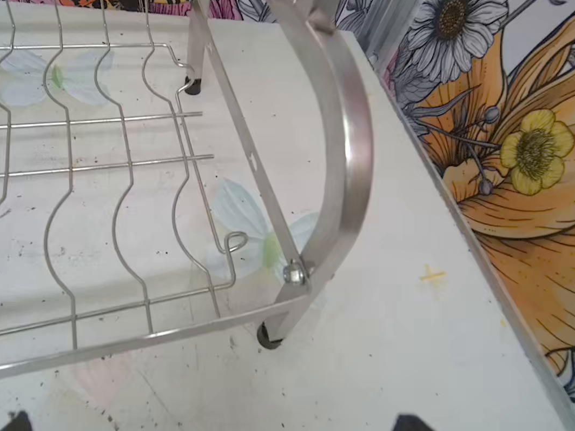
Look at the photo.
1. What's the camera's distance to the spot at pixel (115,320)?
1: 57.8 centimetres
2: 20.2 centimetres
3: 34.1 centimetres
2
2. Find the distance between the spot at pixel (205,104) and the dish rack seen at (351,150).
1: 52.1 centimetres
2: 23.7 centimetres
2
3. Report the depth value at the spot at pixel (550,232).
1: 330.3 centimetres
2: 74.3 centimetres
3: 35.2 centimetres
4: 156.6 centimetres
3
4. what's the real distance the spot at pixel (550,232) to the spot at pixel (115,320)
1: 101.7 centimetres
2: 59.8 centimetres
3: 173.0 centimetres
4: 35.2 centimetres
4
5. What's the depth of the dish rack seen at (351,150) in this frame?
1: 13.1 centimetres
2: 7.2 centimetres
1
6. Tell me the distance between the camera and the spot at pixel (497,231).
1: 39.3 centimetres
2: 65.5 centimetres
1
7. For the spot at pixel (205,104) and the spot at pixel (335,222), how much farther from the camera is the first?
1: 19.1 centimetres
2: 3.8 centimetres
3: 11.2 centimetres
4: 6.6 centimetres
1
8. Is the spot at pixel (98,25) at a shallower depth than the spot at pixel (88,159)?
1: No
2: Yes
1
